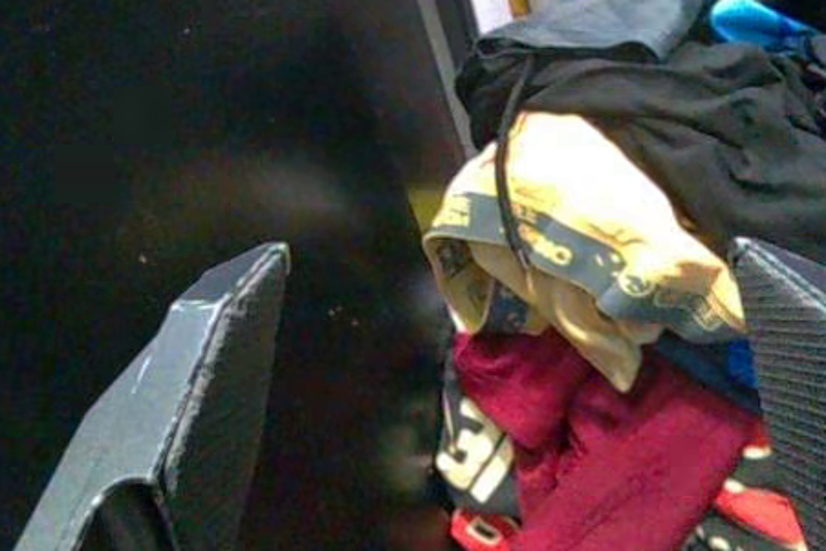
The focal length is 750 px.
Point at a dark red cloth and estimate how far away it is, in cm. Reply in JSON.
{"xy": [619, 471], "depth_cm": 37.5}
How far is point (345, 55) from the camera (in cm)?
45.2
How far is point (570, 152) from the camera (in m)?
0.349
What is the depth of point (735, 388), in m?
0.339
